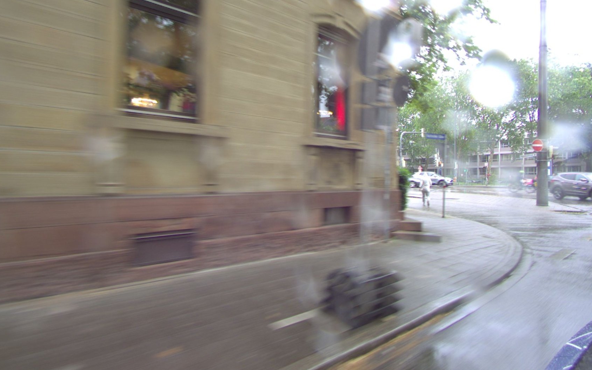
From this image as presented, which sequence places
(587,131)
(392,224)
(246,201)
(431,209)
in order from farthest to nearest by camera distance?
(587,131)
(431,209)
(392,224)
(246,201)

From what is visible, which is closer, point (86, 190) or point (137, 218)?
point (86, 190)

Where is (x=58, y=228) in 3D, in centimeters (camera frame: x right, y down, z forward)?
(-243, 42, 360)

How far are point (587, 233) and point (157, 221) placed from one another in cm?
1053

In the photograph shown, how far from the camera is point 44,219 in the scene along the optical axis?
3559mm

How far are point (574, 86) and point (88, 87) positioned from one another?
201 ft

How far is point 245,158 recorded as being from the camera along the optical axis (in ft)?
16.8

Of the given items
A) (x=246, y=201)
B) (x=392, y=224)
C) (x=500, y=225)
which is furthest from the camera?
(x=500, y=225)

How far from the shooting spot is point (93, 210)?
151 inches

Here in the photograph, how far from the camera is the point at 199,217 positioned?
4626 millimetres

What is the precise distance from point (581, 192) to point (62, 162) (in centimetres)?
2583

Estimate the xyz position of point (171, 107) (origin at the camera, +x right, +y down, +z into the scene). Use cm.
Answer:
(-171, -102, 473)

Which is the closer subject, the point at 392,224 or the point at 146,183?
the point at 146,183

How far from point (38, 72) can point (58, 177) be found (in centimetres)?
105

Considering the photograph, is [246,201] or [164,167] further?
[246,201]

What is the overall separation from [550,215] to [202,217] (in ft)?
44.4

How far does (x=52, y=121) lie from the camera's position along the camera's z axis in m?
3.63

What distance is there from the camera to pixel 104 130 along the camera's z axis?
12.7ft

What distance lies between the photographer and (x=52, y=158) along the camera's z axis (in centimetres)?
363

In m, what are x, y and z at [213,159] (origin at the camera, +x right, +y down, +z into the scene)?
(-1.12, -0.34, 4.74)

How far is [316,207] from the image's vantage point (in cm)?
597

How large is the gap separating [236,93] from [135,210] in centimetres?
207

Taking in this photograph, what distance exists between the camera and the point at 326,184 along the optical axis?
6168 millimetres
